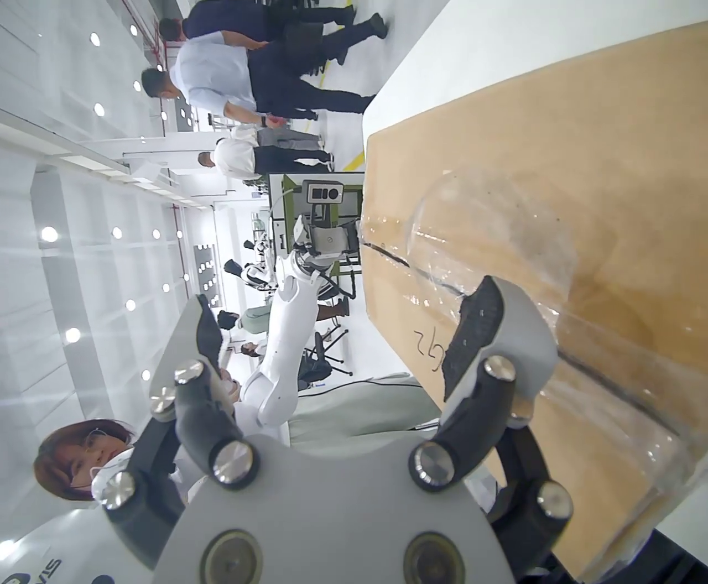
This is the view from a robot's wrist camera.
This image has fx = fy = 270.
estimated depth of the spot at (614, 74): 8.3 centimetres.
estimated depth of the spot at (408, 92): 49.0 centimetres.
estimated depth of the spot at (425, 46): 43.0 centimetres.
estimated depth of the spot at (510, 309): 8.1 centimetres.
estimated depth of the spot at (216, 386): 7.9 centimetres.
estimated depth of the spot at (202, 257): 628.1 centimetres.
